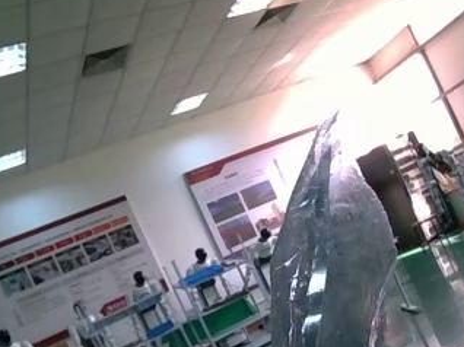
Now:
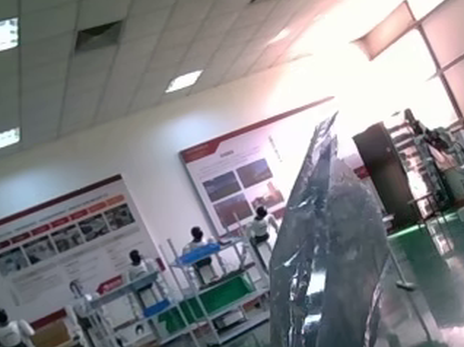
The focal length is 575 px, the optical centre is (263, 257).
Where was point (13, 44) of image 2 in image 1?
[21, 68]
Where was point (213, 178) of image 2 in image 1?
[217, 200]
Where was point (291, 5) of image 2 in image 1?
[295, 29]
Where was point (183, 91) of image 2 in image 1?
[188, 113]
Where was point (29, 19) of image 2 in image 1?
[38, 44]
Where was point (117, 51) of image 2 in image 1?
[123, 75]
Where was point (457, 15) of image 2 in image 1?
[459, 40]
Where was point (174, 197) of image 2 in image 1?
[178, 218]
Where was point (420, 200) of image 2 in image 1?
[424, 222]
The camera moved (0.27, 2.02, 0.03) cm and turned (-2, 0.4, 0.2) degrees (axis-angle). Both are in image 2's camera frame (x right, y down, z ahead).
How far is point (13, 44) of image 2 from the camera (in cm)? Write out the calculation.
Match in image 1: (21, 68)
Lens distortion: small
Corrected for the turn = (21, 68) rotated by (2, -0.4, -0.2) degrees = (13, 46)
Parallax in y = 46 - 44 = 2 px, too small to triangulate
Depth by eye ≈ 538.0 cm
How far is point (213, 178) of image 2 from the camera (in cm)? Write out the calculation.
Match in image 1: (217, 200)
Lens distortion: small
Corrected for the turn = (217, 200) rotated by (2, -0.4, -0.2) degrees = (213, 180)
Parallax in y = 180 - 178 = 2 px, too small to triangulate
Depth by eye ≈ 855.6 cm
